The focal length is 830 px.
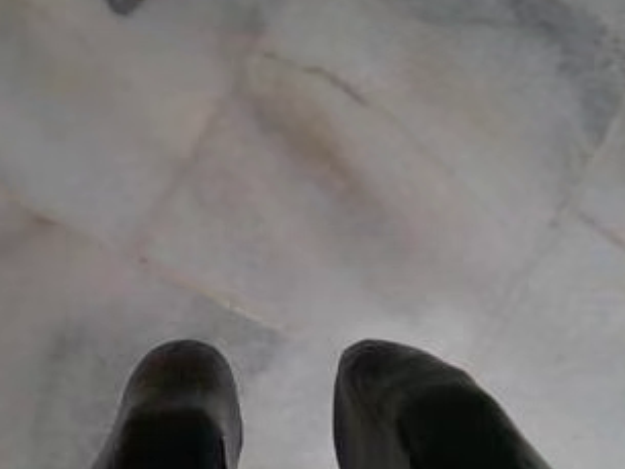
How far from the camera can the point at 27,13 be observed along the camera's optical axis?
0.695 m

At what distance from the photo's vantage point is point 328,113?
70.1cm

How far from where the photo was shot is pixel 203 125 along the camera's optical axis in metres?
0.688

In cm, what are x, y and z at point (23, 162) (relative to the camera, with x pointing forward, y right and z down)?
(66.7, -23.9, -6.0)

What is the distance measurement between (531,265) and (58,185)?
38.8 centimetres

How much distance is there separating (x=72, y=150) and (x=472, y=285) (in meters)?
0.343

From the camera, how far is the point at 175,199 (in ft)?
2.209

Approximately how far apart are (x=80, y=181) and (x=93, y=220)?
0.035 m

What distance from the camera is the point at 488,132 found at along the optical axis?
2.334 ft

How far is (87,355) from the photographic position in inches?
25.18

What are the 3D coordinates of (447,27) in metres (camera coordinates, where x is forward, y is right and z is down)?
(0.727, 0.109, -0.170)

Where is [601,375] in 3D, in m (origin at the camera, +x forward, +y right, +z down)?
(0.680, 0.225, 0.113)

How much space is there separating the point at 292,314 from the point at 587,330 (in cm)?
23.4

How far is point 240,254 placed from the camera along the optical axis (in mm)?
669

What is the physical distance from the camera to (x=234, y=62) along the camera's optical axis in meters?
0.702

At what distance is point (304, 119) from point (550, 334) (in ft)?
0.859

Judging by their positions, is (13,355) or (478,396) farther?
(13,355)

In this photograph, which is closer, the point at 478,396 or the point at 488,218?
the point at 478,396

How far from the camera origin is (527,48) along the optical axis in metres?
0.730

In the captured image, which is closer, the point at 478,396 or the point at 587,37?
the point at 478,396

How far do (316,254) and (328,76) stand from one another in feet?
0.493
